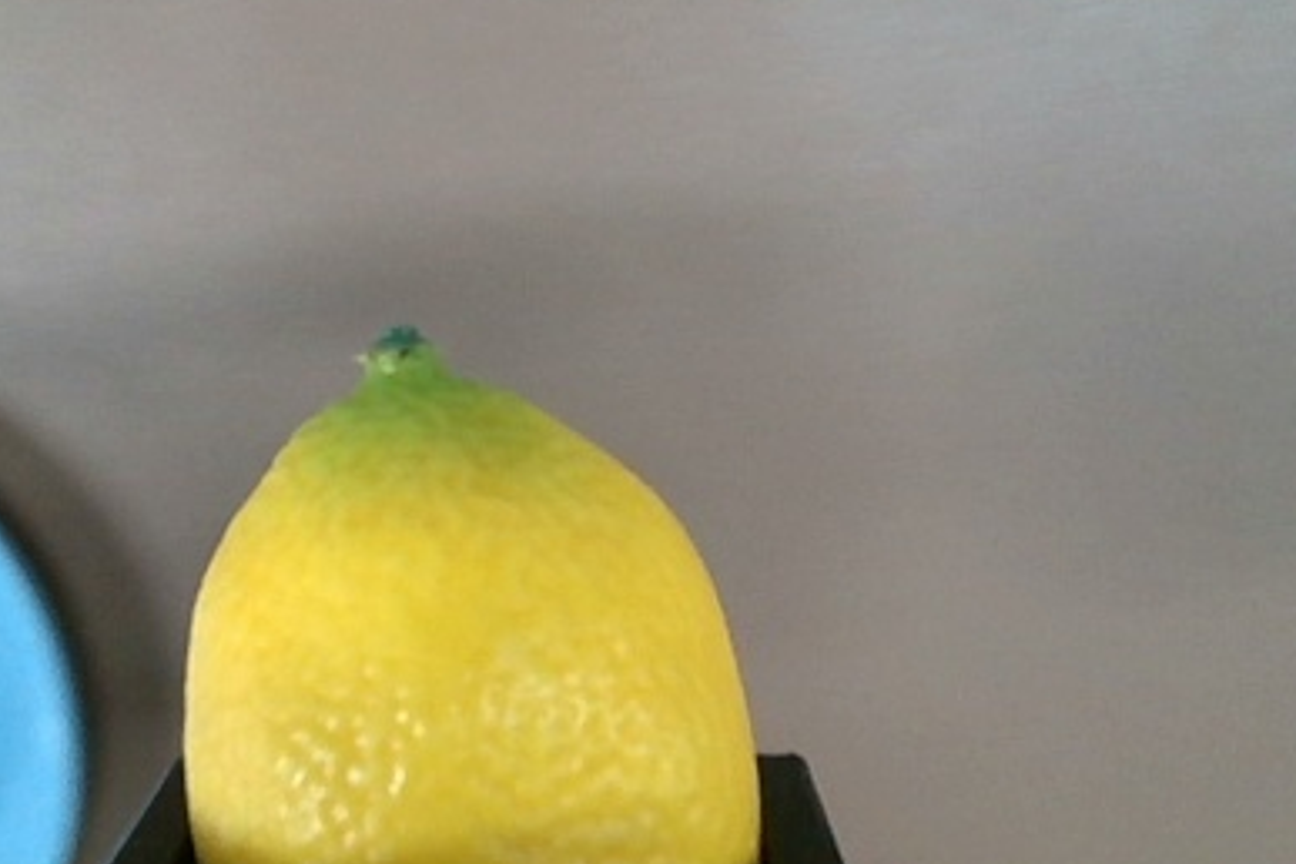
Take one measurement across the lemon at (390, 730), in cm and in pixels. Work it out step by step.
Physical size ≈ 5.8 cm
Endpoints: (185, 730), (748, 730)
Size in the image = 748 - 185 = 563 px
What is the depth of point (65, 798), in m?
0.345
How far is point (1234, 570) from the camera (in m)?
0.314
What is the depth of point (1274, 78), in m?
0.294
